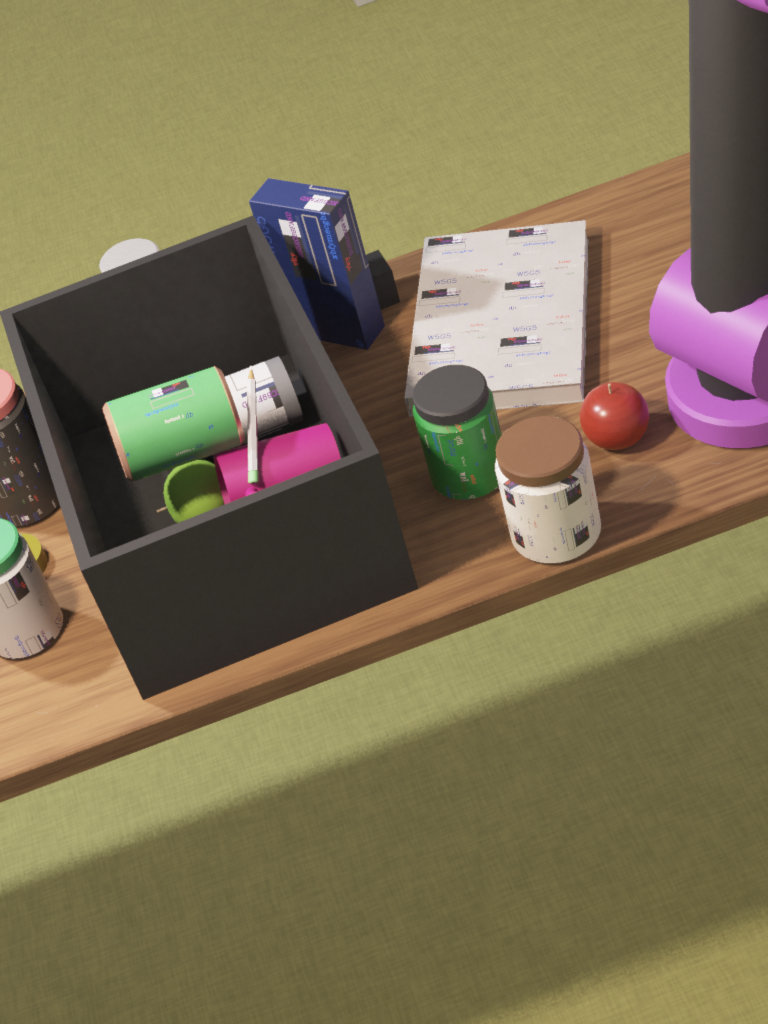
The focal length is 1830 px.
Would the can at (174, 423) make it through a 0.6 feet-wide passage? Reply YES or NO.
YES
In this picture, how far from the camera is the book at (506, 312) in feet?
6.0 feet
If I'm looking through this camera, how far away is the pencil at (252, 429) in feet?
5.3 feet
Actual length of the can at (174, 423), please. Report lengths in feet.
0.4 feet
